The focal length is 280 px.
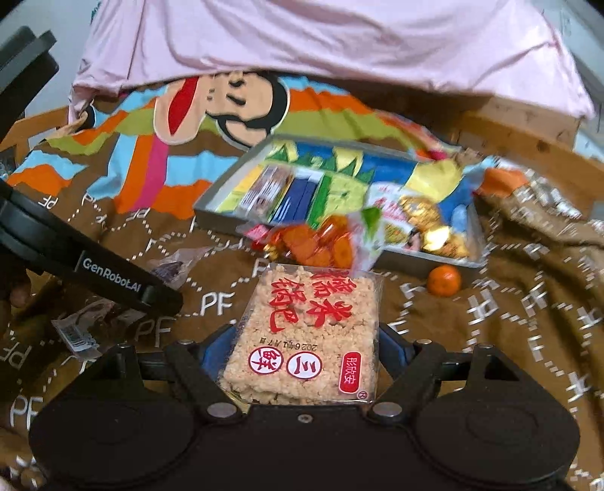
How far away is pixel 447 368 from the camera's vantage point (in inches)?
3.15

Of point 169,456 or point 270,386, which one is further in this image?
point 270,386

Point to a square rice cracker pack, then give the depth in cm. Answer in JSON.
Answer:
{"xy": [302, 340], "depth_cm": 12.1}

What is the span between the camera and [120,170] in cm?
39.0

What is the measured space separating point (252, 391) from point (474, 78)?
29.38 inches

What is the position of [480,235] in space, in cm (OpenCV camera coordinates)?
(20.8, -3.1, 29.0)

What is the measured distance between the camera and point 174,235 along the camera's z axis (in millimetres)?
326

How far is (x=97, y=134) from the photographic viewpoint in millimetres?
469

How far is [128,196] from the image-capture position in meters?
0.373

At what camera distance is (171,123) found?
45.6 centimetres

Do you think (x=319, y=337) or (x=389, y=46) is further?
(x=389, y=46)

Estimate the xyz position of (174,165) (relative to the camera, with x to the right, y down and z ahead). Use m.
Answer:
(-0.216, -0.158, 0.415)

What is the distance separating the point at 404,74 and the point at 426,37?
120mm

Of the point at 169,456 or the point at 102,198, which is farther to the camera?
the point at 102,198

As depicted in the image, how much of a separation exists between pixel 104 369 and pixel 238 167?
39.9cm

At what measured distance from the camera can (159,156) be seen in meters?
0.418

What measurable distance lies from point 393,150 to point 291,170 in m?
0.201

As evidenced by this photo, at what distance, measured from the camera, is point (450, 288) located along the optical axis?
245mm
